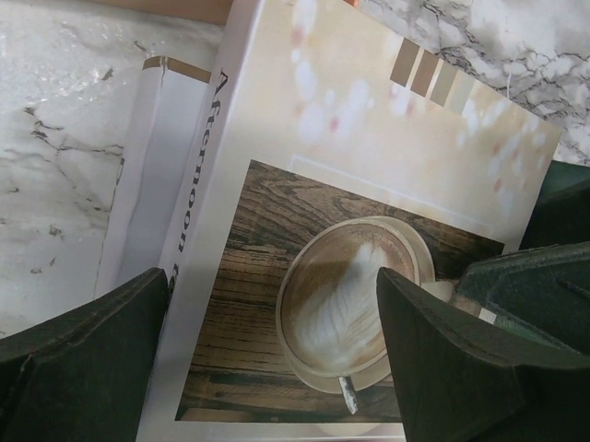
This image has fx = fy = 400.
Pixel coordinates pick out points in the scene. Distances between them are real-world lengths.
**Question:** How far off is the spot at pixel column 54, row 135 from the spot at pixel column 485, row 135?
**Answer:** Approximately 185 millimetres.

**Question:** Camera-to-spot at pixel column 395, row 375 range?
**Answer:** Approximately 124 millimetres.

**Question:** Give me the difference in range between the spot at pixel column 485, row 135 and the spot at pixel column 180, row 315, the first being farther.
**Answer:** Approximately 40 millimetres.

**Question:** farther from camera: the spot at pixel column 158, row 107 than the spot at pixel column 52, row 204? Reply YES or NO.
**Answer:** NO.

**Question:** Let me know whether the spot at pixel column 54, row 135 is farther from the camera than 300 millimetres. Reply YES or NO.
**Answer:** NO.

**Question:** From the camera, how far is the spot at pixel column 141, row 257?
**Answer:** Approximately 162 millimetres.

